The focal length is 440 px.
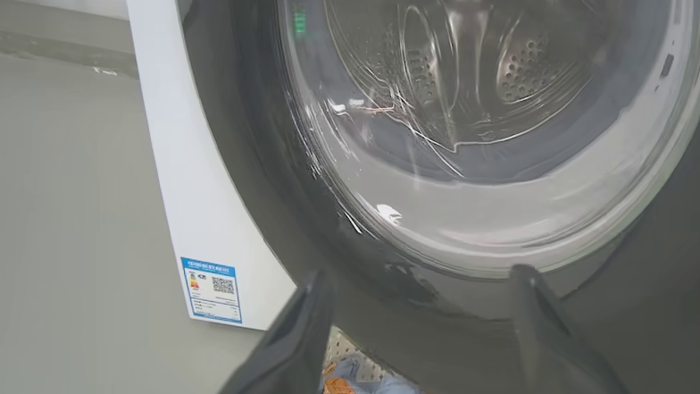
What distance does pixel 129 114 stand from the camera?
113.0 cm

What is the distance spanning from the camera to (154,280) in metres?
0.705

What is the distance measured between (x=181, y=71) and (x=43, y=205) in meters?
0.556

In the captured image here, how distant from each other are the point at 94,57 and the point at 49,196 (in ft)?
1.982

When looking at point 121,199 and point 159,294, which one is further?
point 121,199

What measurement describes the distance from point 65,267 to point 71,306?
83 mm

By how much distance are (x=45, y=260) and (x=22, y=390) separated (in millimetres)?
224

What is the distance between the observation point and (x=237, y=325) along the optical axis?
619mm

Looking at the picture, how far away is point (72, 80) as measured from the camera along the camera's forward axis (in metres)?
1.258

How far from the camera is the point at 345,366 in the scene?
1.745 ft

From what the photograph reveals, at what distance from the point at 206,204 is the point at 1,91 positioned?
37.59 inches

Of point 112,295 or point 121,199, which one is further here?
point 121,199

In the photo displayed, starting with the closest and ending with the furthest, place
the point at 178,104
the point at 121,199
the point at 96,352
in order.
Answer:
the point at 178,104 → the point at 96,352 → the point at 121,199

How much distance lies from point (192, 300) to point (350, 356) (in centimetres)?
21.9

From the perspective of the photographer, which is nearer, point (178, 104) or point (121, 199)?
point (178, 104)

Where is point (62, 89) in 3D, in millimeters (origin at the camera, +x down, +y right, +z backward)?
(-261, -693, -1205)

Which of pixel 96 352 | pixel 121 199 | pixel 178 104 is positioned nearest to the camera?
pixel 178 104

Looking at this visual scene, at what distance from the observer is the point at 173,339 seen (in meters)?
0.624

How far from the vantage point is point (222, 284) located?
578 mm

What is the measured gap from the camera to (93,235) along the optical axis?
78.0cm

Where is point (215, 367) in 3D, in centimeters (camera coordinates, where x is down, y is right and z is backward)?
(21.7, -16.5, -59.1)

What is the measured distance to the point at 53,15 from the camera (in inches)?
56.33

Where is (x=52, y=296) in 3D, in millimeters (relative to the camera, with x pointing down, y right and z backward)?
(136, -401, -673)
